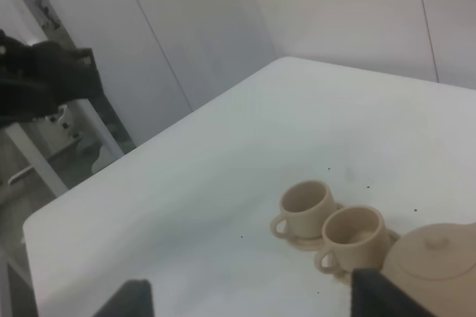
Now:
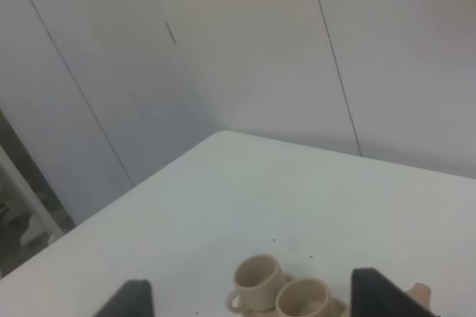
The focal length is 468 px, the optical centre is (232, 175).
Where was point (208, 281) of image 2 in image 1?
[255, 207]
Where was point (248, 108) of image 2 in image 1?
[314, 31]
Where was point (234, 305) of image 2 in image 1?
[279, 230]
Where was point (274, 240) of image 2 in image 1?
[329, 169]
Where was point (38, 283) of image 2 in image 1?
[94, 201]
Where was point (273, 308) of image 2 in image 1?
[320, 236]
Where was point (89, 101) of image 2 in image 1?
[153, 27]
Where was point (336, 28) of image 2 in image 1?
out of view
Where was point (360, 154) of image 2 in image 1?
[437, 81]
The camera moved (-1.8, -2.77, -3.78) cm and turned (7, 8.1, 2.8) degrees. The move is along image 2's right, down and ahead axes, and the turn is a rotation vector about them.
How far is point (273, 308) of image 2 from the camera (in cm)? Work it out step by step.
Same point in image 1: (320, 236)
Lens distortion: small
Without the rotation = (320, 236) rotated by (-7, -8.1, -2.8) degrees = (258, 291)
Disparity in y = 291 - 308 = -17 px
Pixels from centre = 291 - 175 = 116 px
Depth = (focal length * move down - pixels from centre * move ahead) / disparity = (468 * (-2.77) - 116 * (-3.78)) / (-17) = (-1296.36 - (-438.48)) / (-17) = -857.88 / (-17) = 50.5 cm
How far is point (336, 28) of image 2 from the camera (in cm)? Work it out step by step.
Same point in image 1: out of view, so can't triangulate
Estimated depth ~ 68.6 cm
